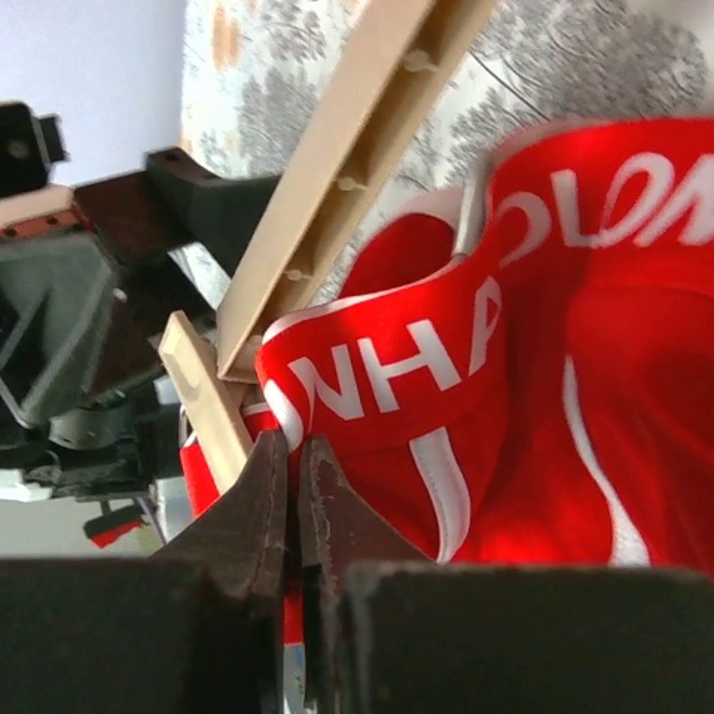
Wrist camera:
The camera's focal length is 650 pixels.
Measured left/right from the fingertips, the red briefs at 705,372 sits 0.086m to the right.
